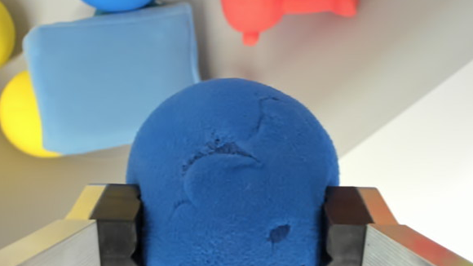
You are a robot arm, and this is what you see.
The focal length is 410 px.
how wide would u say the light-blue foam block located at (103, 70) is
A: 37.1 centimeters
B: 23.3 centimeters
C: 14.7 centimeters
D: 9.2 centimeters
D
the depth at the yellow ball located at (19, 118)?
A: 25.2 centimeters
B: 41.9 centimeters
A
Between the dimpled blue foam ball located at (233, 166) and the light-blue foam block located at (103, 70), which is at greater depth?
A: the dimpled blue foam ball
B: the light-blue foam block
B
